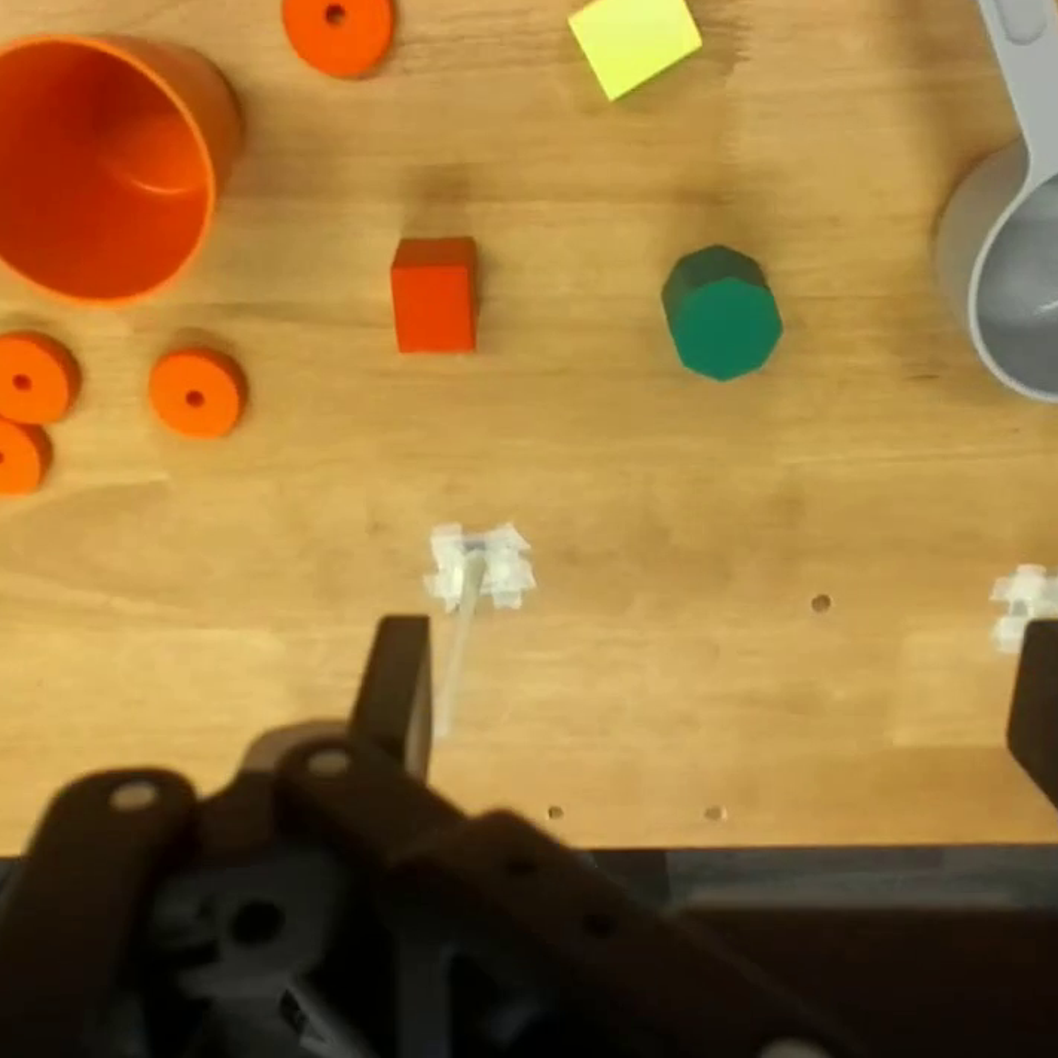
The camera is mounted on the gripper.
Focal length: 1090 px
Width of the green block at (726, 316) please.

The estimated width of the green block at (726, 316) is 37 mm.

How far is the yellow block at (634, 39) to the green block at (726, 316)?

The green block at (726, 316) lies at a distance from the yellow block at (634, 39) of about 95 mm.

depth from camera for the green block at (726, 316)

The green block at (726, 316) has a depth from the camera of 381 mm.

